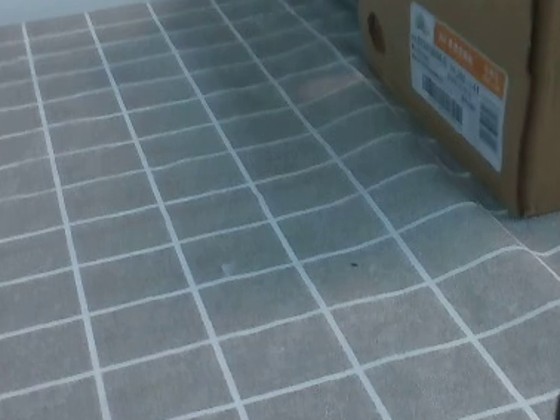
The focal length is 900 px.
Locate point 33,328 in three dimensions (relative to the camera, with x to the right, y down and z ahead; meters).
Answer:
(-0.110, 0.053, 0.400)

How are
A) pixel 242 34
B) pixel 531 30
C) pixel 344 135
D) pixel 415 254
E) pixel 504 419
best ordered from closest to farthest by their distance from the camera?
1. pixel 504 419
2. pixel 531 30
3. pixel 415 254
4. pixel 344 135
5. pixel 242 34

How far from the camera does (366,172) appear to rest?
1.573 feet

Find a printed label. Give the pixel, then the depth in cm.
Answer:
(455, 74), 45.3 cm

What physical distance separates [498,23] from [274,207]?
14.2 cm

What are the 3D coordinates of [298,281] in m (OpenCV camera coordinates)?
(0.008, 0.032, 0.407)

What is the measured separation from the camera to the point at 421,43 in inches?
19.22

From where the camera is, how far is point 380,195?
45.9cm

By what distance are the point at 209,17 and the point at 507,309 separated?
41.5 centimetres

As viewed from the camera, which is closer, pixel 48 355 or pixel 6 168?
pixel 48 355

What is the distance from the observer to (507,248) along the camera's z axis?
405 millimetres

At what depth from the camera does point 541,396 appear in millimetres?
329

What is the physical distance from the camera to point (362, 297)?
1.288 ft

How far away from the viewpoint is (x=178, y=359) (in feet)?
1.216

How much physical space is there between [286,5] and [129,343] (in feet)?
1.307

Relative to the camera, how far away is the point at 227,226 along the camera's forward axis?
454 millimetres

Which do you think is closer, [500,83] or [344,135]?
[500,83]

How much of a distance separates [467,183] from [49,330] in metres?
0.217
